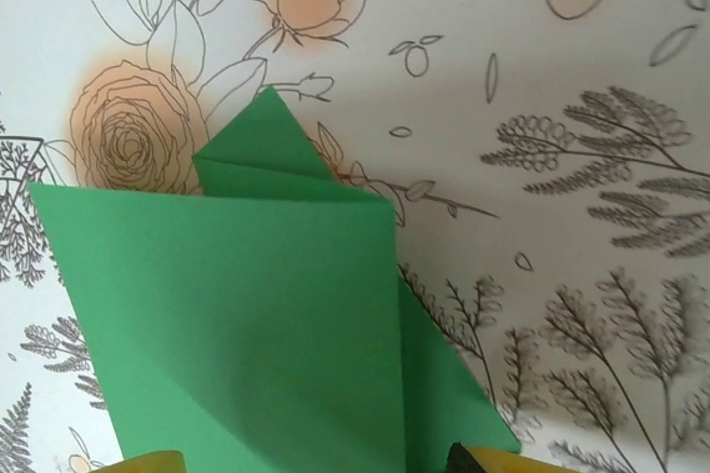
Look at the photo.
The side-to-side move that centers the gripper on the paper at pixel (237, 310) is 1.5 centimeters to the left.
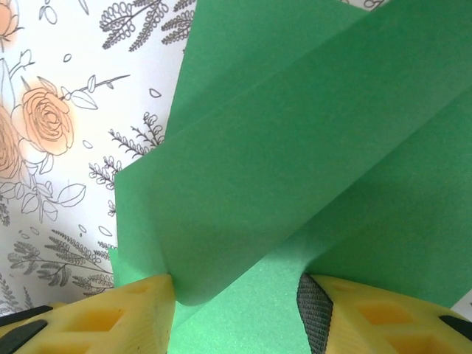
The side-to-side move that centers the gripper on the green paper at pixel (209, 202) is 1.0 centimeters to the left.
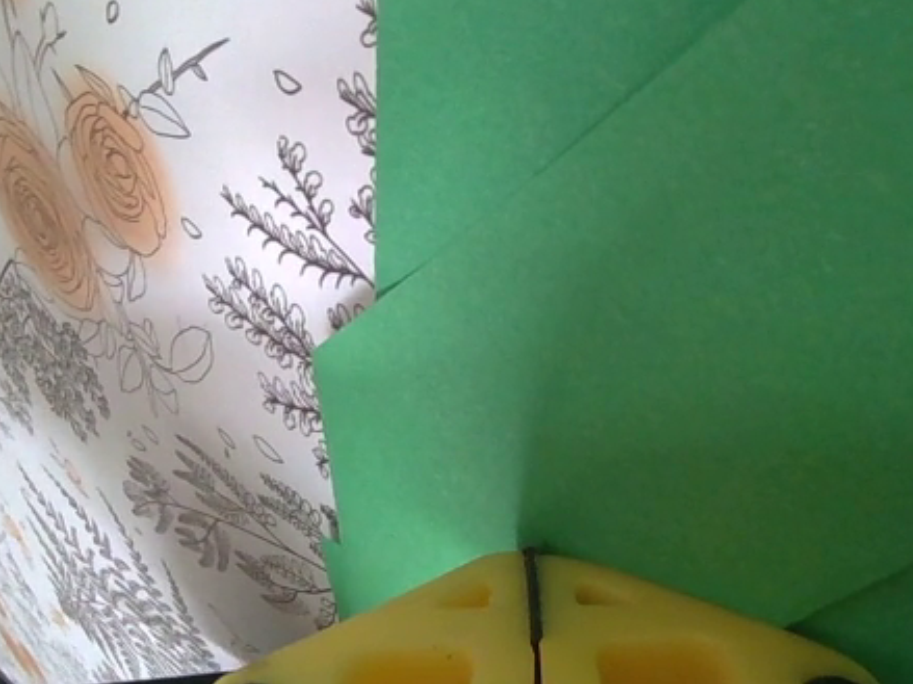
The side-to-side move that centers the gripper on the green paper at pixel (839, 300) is 2.1 centimeters to the right.
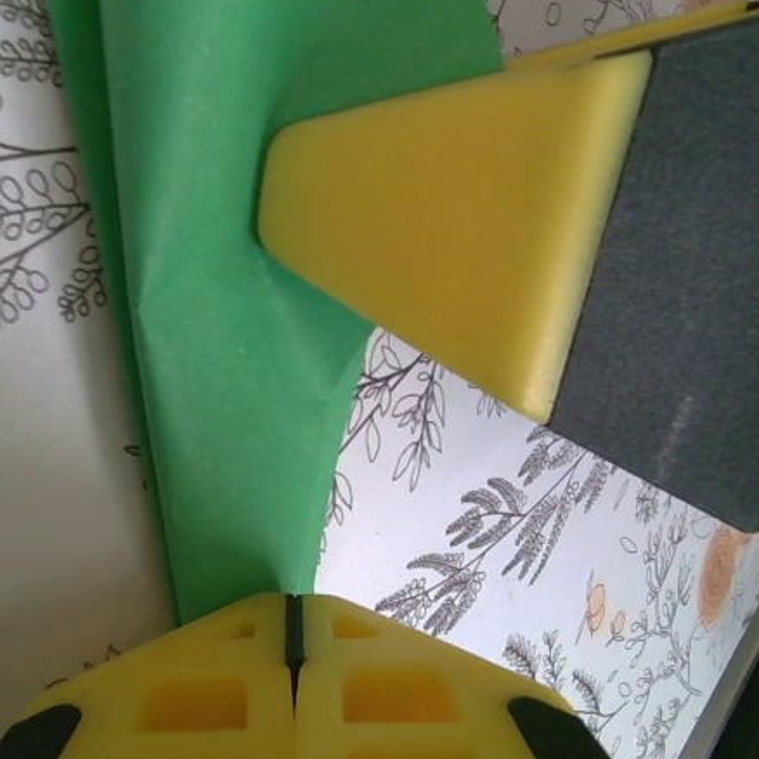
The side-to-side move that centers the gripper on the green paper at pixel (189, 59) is 1.1 centimeters to the left.
